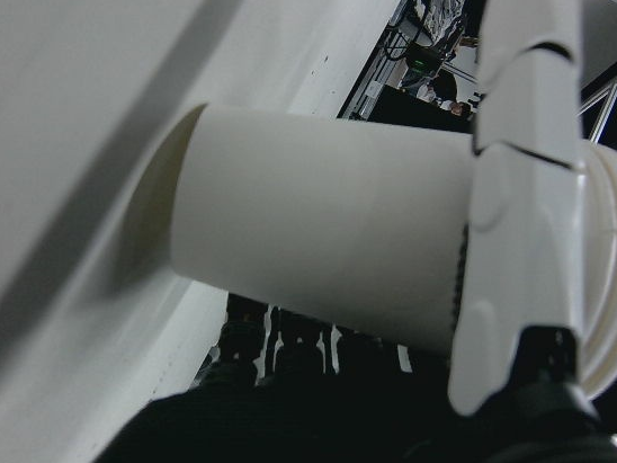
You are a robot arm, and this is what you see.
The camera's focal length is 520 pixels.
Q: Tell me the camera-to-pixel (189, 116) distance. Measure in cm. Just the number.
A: 14.2
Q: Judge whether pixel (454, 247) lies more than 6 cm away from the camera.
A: Yes
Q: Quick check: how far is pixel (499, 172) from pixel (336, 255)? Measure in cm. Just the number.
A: 4.9
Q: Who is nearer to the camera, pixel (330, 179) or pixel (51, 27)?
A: pixel (51, 27)
